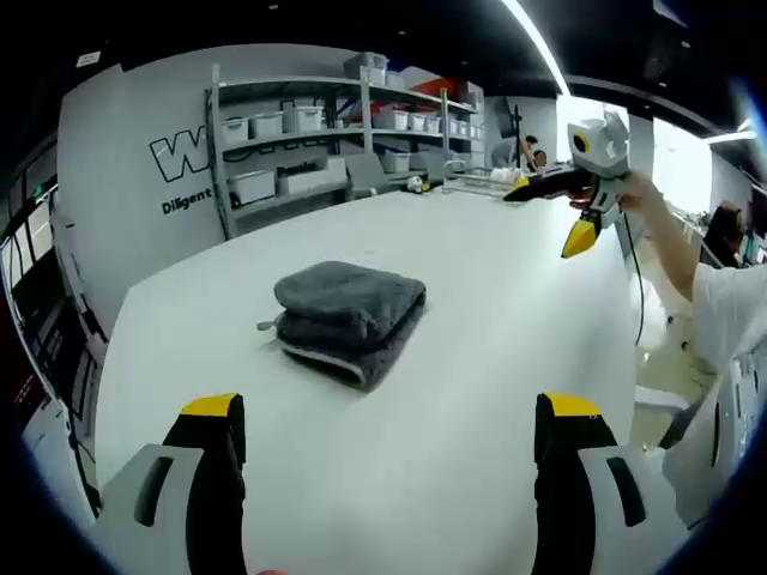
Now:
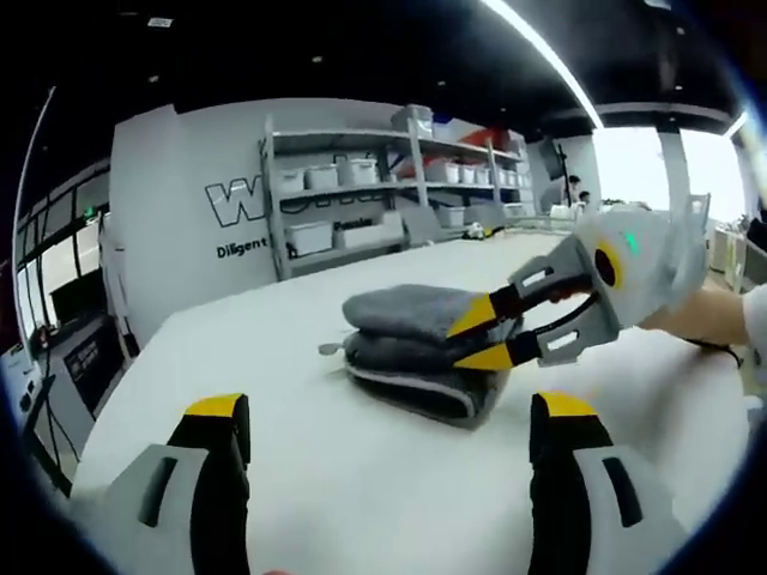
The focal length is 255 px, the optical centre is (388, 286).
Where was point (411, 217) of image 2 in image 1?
[355, 165]
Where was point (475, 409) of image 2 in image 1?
[366, 378]
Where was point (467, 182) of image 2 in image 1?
[416, 129]
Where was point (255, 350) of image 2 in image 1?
[207, 324]
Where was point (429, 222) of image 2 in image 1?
[373, 169]
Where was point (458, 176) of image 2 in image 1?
[407, 123]
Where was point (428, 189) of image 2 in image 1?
[374, 136]
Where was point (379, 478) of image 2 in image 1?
[302, 428]
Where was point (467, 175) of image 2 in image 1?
[417, 123]
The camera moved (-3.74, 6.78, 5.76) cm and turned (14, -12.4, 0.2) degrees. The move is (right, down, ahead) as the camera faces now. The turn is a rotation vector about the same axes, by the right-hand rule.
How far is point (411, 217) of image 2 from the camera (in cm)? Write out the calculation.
Match in image 1: (355, 165)
Lens distortion: too large to triangulate
Depth by eye ≈ 237.3 cm
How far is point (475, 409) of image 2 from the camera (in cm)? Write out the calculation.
Match in image 1: (366, 378)
Lens distortion: too large to triangulate
Depth by eye ≈ 17.1 cm
